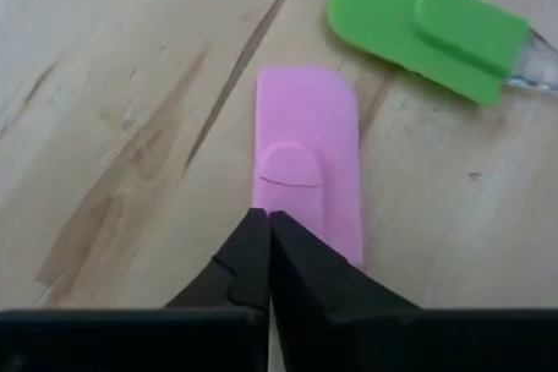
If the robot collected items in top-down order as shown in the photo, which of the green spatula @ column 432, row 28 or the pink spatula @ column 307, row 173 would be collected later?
The pink spatula
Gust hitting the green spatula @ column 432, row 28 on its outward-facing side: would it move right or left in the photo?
Left
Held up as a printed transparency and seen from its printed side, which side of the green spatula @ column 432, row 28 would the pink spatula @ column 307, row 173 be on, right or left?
Left
